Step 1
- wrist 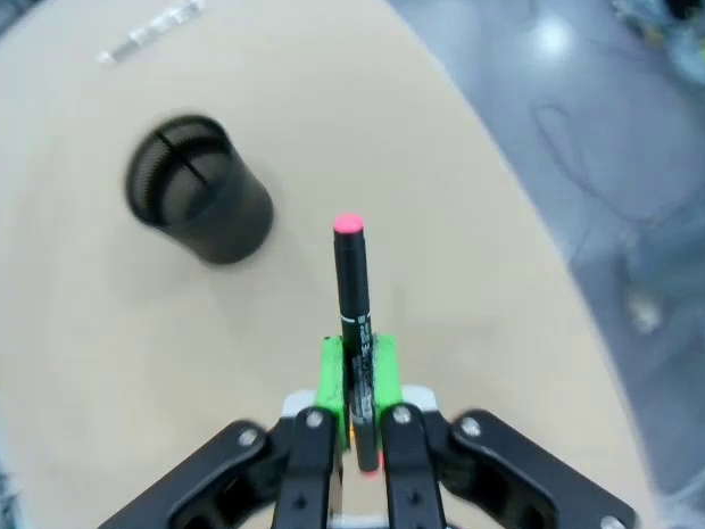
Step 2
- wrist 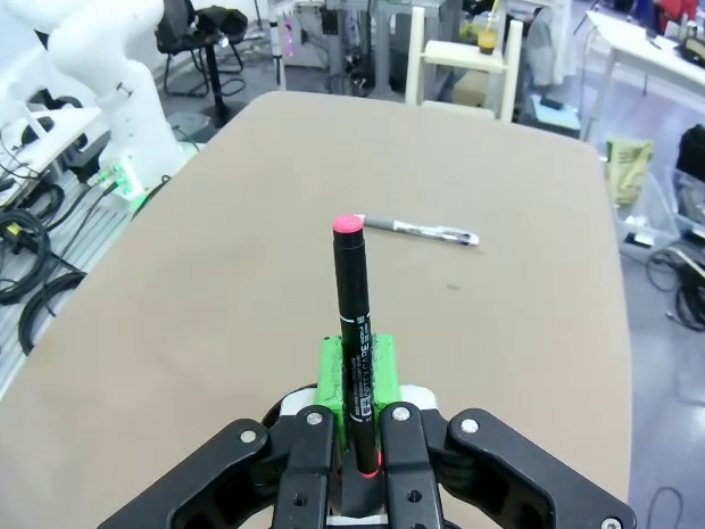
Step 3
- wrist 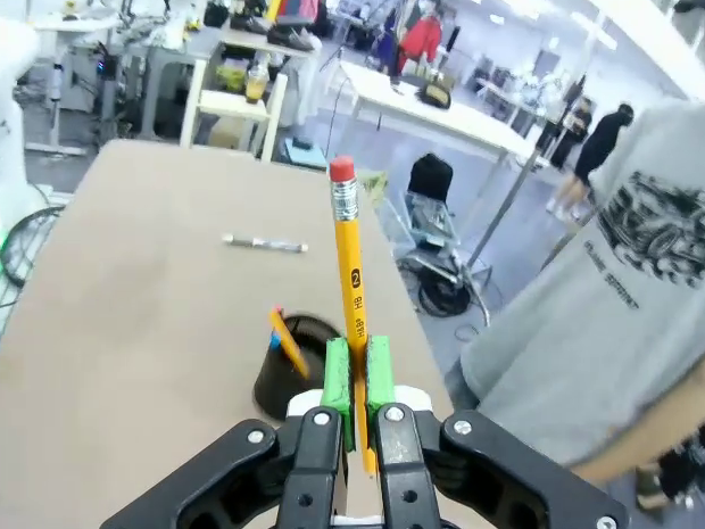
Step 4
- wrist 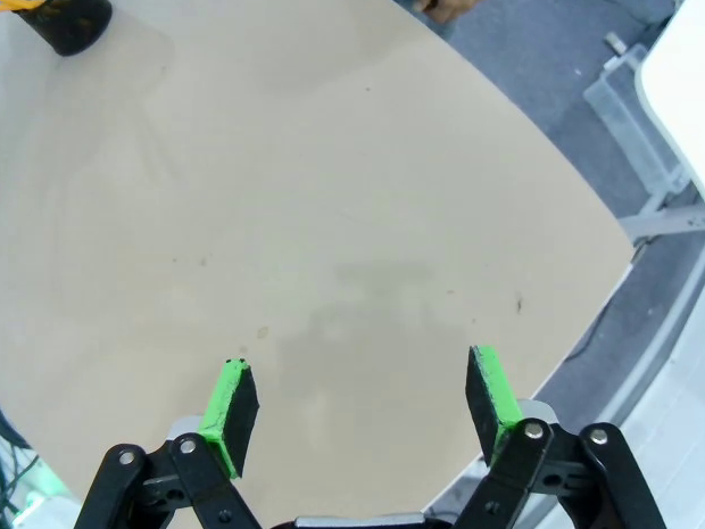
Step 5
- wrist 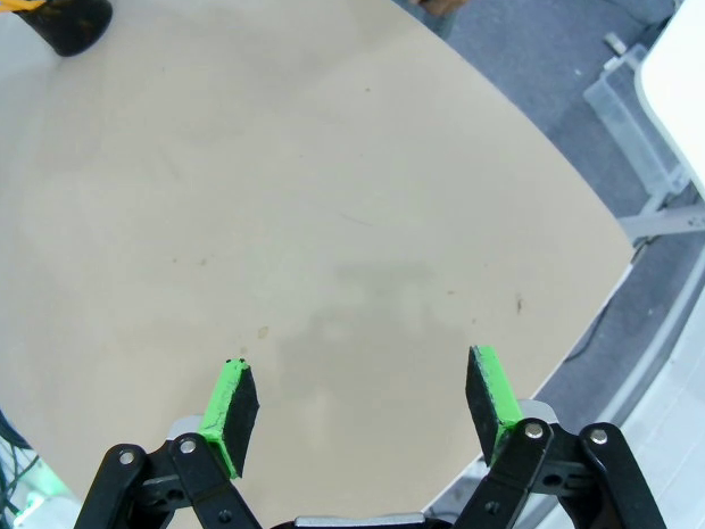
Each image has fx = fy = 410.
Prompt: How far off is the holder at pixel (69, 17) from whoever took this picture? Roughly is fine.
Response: 276 mm.

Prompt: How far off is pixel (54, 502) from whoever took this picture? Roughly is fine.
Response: 414 mm.

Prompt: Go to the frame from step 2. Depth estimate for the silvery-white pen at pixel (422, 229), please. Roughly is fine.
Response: 441 mm.

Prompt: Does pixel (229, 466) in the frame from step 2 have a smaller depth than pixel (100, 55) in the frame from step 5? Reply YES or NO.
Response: YES.

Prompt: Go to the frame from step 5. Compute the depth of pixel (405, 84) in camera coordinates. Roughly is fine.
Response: 351 mm.

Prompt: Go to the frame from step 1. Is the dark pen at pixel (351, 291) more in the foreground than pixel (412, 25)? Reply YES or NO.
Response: YES.

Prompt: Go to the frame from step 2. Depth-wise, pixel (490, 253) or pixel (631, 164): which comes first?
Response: Pixel (490, 253).

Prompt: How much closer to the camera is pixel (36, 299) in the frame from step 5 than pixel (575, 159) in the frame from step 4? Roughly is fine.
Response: 964 mm.

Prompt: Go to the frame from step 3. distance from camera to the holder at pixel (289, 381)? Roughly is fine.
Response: 393 mm.

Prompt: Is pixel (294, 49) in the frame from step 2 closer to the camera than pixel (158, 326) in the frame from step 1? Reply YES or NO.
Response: NO.

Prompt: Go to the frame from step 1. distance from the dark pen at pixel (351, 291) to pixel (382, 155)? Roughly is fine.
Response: 240 mm.

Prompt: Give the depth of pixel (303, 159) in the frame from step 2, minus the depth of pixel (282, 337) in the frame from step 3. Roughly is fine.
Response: 196 mm.

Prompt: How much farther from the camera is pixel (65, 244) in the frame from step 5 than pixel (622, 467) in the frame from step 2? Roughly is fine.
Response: 66 mm.

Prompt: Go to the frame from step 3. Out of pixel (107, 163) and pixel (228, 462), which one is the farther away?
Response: Pixel (107, 163).

